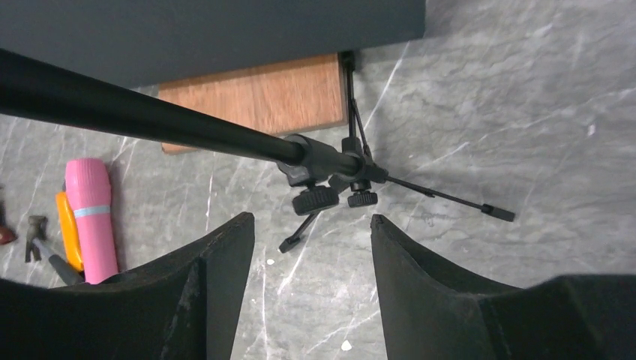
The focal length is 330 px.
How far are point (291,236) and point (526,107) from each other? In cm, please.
~22.6 cm

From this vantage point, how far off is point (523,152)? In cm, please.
~25.0 cm

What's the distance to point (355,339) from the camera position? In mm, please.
~293 mm

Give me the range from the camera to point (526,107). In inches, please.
~9.9 in

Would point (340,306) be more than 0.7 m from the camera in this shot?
nope

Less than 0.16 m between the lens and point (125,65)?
nope

